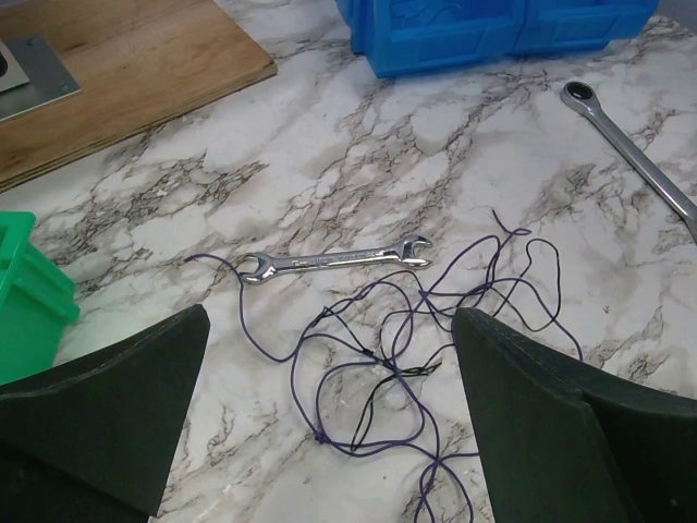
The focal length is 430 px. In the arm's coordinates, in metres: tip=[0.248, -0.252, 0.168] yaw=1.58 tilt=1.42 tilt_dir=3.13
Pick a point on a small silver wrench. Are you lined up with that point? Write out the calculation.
Small silver wrench: at (400, 253)
Spot straight below the gripper: (323, 415)
Offset right in the picture: about 0.057 m
Offset up in the picture: about 0.121 m
Picture right, in the arm's axes = (cos(yaw), sin(yaw)) = (cos(1.58), sin(1.58)) = (-0.009, 1.000)
Picture up, in the arm's axes = (-sin(yaw), cos(yaw)) = (-1.000, -0.009)
Move = offset right * picture right + offset up * picture up = 0.057 * (-0.009, 1.000) + 0.121 * (-1.000, -0.009) = (-0.122, 0.056) m
Target = tip + move = (0.248, -0.252) + (-0.122, 0.056) = (0.126, -0.196) m
Distance to move = sqrt((-0.122)^2 + 0.056^2) = 0.134 m
Lined up (within 0.02 m)? 0.134 >= 0.02, so no
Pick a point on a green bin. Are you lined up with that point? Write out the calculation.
Green bin: at (37, 305)
Spot straight below the gripper: (323, 415)
Offset right in the picture: about -0.174 m
Offset up in the picture: about 0.051 m
Picture right, in the arm's axes = (cos(yaw), sin(yaw)) = (cos(1.58), sin(1.58)) = (-0.009, 1.000)
Picture up, in the arm's axes = (-sin(yaw), cos(yaw)) = (-1.000, -0.009)
Move = offset right * picture right + offset up * picture up = -0.174 * (-0.009, 1.000) + 0.051 * (-1.000, -0.009) = (-0.049, -0.174) m
Target = tip + move = (0.248, -0.252) + (-0.049, -0.174) = (0.199, -0.426) m
Distance to move = sqrt((-0.049)^2 + (-0.174)^2) = 0.181 m
Lined up (within 0.02 m)? 0.181 >= 0.02, so no
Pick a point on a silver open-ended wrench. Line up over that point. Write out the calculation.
Silver open-ended wrench: at (579, 97)
Spot straight below the gripper: (323, 415)
Offset right in the picture: about 0.255 m
Offset up in the picture: about 0.313 m
Picture right, in the arm's axes = (cos(yaw), sin(yaw)) = (cos(1.58), sin(1.58)) = (-0.009, 1.000)
Picture up, in the arm's axes = (-sin(yaw), cos(yaw)) = (-1.000, -0.009)
Move = offset right * picture right + offset up * picture up = 0.255 * (-0.009, 1.000) + 0.313 * (-1.000, -0.009) = (-0.315, 0.252) m
Target = tip + move = (0.248, -0.252) + (-0.315, 0.252) = (-0.067, 0.000) m
Distance to move = sqrt((-0.315)^2 + 0.252^2) = 0.403 m
Already lined up (within 0.02 m)? 0.403 >= 0.02, so no
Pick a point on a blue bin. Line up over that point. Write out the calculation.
Blue bin: at (407, 37)
Spot straight below the gripper: (323, 415)
Offset right in the picture: about 0.067 m
Offset up in the picture: about 0.318 m
Picture right, in the arm's axes = (cos(yaw), sin(yaw)) = (cos(1.58), sin(1.58)) = (-0.009, 1.000)
Picture up, in the arm's axes = (-sin(yaw), cos(yaw)) = (-1.000, -0.009)
Move = offset right * picture right + offset up * picture up = 0.067 * (-0.009, 1.000) + 0.318 * (-1.000, -0.009) = (-0.319, 0.064) m
Target = tip + move = (0.248, -0.252) + (-0.319, 0.064) = (-0.071, -0.188) m
Distance to move = sqrt((-0.319)^2 + 0.064^2) = 0.325 m
Already lined up (within 0.02 m)? 0.325 >= 0.02, so no
